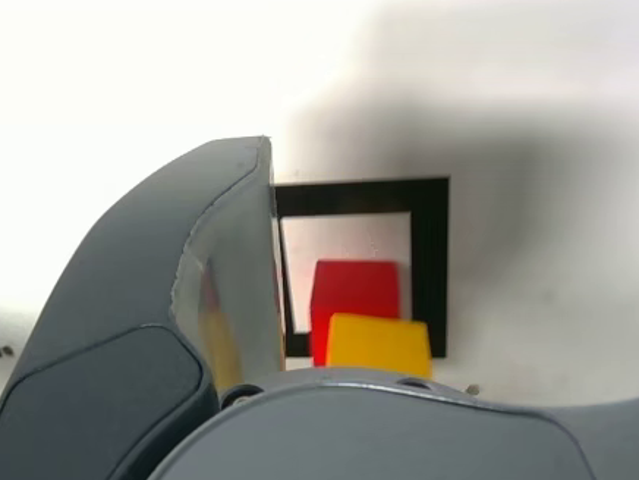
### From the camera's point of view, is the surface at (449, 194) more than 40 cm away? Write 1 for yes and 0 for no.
0

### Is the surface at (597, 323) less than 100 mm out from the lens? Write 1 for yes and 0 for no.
0

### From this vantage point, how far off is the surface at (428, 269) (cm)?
About 29.0 cm.

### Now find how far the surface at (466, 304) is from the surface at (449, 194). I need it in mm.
About 63 mm.

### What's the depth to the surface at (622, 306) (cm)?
About 29.2 cm.

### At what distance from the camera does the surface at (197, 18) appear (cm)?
About 23.5 cm.

